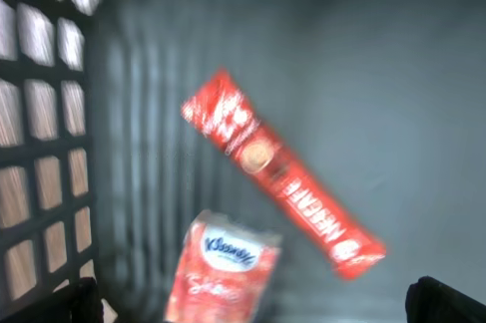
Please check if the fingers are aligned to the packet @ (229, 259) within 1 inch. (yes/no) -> no
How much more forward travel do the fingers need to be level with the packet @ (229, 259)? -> 3 inches
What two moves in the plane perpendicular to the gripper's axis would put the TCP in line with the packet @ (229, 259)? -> left: 1 inch, then down: 2 inches
